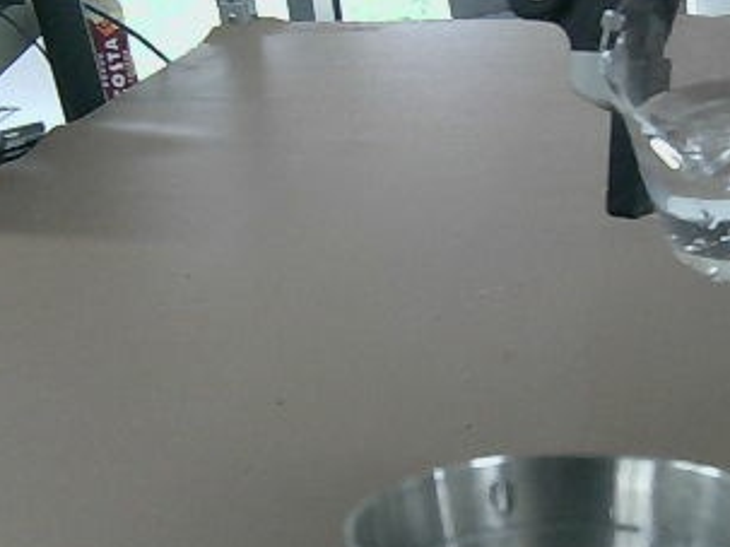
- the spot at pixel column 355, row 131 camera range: 36.1in.
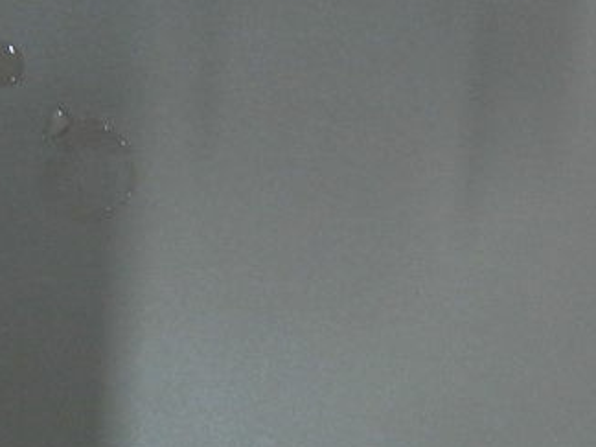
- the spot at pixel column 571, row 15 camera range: 12.5in.
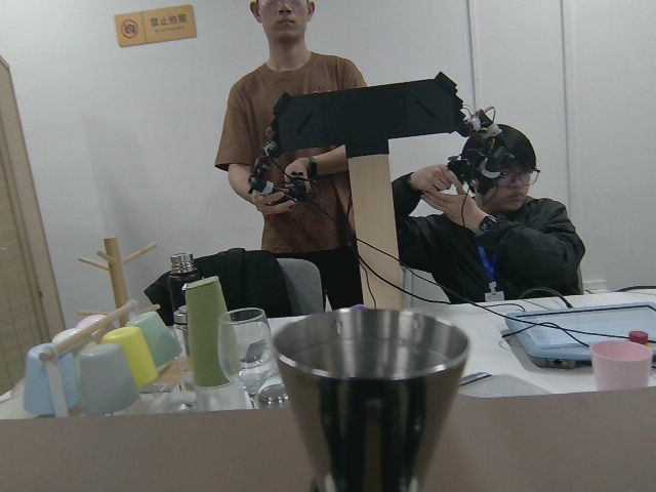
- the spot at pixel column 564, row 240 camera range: 49.1in.
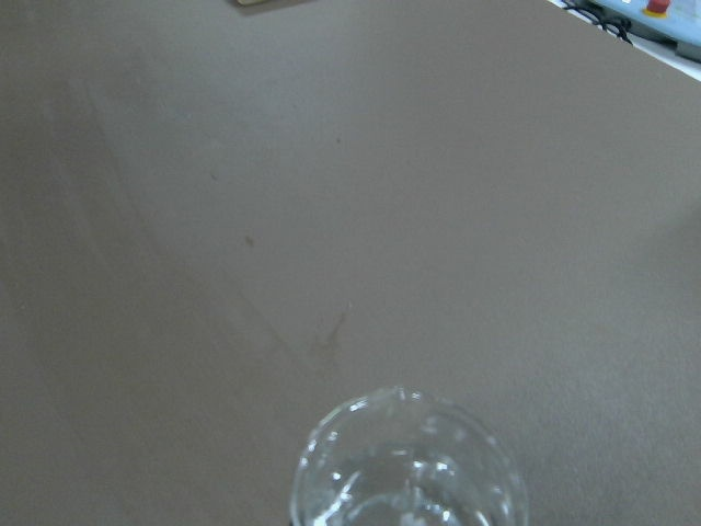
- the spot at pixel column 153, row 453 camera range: 8.7in.
